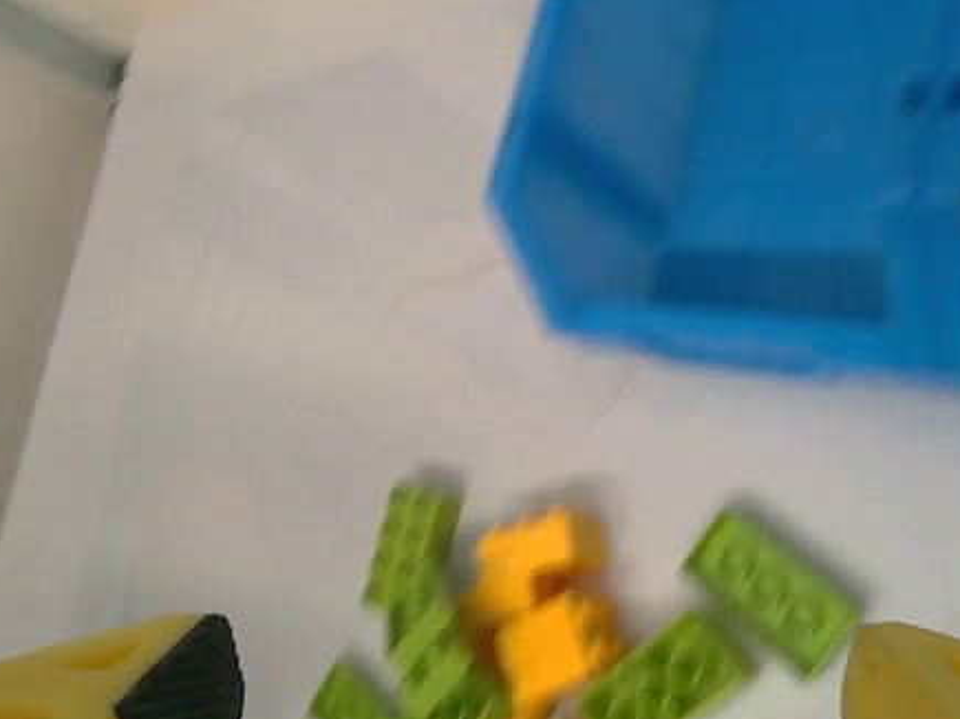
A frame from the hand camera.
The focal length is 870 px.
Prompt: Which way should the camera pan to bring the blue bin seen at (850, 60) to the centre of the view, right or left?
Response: Right

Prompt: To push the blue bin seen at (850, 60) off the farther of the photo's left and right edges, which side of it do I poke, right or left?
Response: Right

